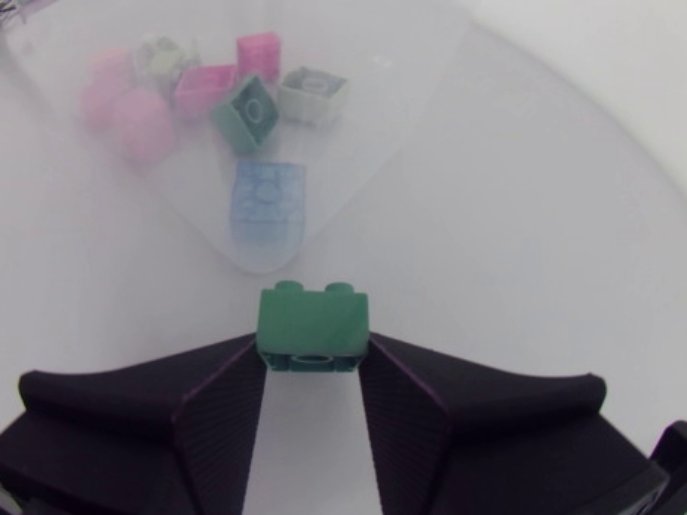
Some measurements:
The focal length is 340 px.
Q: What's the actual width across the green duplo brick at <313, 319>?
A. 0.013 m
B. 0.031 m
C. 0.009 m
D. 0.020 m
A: B
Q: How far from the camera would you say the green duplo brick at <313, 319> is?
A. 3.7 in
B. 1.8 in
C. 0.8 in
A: A
